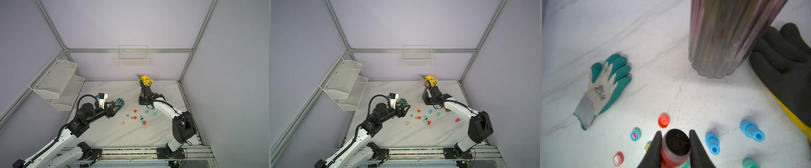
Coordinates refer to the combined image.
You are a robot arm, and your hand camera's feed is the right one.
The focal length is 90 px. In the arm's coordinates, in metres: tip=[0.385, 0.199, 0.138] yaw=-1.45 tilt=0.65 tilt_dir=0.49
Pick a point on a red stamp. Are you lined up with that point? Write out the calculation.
Red stamp: at (676, 151)
Going straight down, the gripper lands at: (675, 135)
Error right in the picture ≈ 0.007 m
Error up in the picture ≈ -0.002 m
Picture right, in the arm's axes = (cos(yaw), sin(yaw)) = (cos(-1.45), sin(-1.45)) = (0.121, -0.993)
Picture up, in the arm's axes = (-sin(yaw), cos(yaw)) = (0.993, 0.121)
Move = error right · picture right + error up · picture up = 0.007 · (0.121, -0.993) + (-0.002) · (0.993, 0.121) = (-0.001, -0.007) m
Target = tip + move = (0.385, 0.199) + (-0.001, -0.007) = (0.384, 0.192) m
Length of the move = √((-0.001)² + (-0.007)²) = 0.007 m
Lined up (within 0.02 m)? 0.007 < 0.02, so yes
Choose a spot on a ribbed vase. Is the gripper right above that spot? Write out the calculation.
Ribbed vase: at (724, 43)
Going straight down, the gripper lands at: (675, 135)
Error right in the picture ≈ 0.049 m
Error up in the picture ≈ 0.085 m
Picture right, in the arm's axes = (cos(yaw), sin(yaw)) = (cos(-1.45), sin(-1.45)) = (0.121, -0.993)
Picture up, in the arm's axes = (-sin(yaw), cos(yaw)) = (0.993, 0.121)
Move = error right · picture right + error up · picture up = 0.049 · (0.121, -0.993) + 0.085 · (0.993, 0.121) = (0.090, -0.038) m
Target = tip + move = (0.385, 0.199) + (0.090, -0.038) = (0.475, 0.161) m
Length of the move = √(0.090² + (-0.038)²) = 0.098 m
Lined up (within 0.02 m)? 0.098 ≥ 0.02, so no
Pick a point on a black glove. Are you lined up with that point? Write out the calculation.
Black glove: at (782, 65)
Going straight down, the gripper lands at: (675, 135)
Error right in the picture ≈ 0.161 m
Error up in the picture ≈ 0.087 m
Picture right, in the arm's axes = (cos(yaw), sin(yaw)) = (cos(-1.45), sin(-1.45)) = (0.121, -0.993)
Picture up, in the arm's axes = (-sin(yaw), cos(yaw)) = (0.993, 0.121)
Move = error right · picture right + error up · picture up = 0.161 · (0.121, -0.993) + 0.087 · (0.993, 0.121) = (0.106, -0.149) m
Target = tip + move = (0.385, 0.199) + (0.106, -0.149) = (0.491, 0.050) m
Length of the move = √(0.106² + (-0.149)²) = 0.183 m
Lined up (within 0.02 m)? 0.183 ≥ 0.02, so no
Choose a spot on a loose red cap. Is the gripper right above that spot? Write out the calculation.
Loose red cap: at (663, 121)
Going straight down, the gripper lands at: (675, 135)
Error right in the picture ≈ -0.062 m
Error up in the picture ≈ -0.020 m (as if seen from straight overhead; perspective puts the point's pixel above the landing spot)
Picture right, in the arm's axes = (cos(yaw), sin(yaw)) = (cos(-1.45), sin(-1.45)) = (0.121, -0.993)
Picture up, in the arm's axes = (-sin(yaw), cos(yaw)) = (0.993, 0.121)
Move = error right · picture right + error up · picture up = -0.062 · (0.121, -0.993) + (-0.020) · (0.993, 0.121) = (-0.027, 0.059) m
Target = tip + move = (0.385, 0.199) + (-0.027, 0.059) = (0.358, 0.258) m
Length of the move = √((-0.027)² + 0.059²) = 0.065 m
Lined up (within 0.02 m)? 0.065 ≥ 0.02, so no
